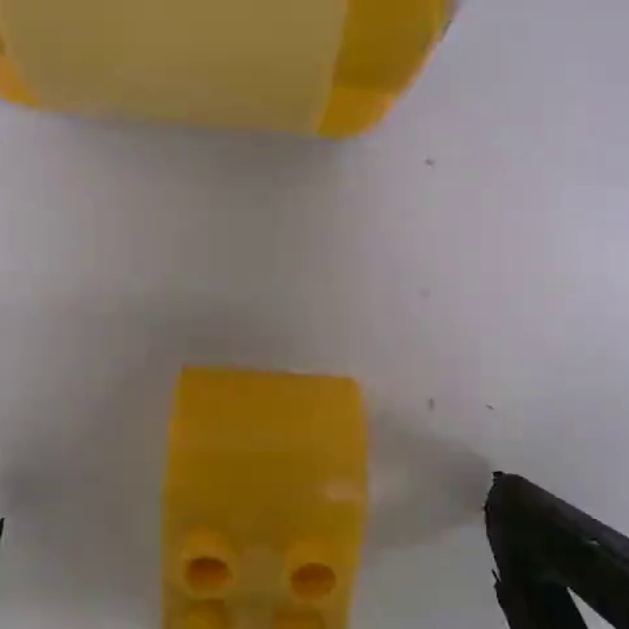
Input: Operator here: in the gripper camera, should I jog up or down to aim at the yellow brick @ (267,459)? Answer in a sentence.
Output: Shift up.
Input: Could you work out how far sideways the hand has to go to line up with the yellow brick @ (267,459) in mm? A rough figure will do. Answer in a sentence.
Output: I'd say 3 mm to the right.
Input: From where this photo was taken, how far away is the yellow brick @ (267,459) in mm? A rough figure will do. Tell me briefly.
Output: 74 mm from the camera.
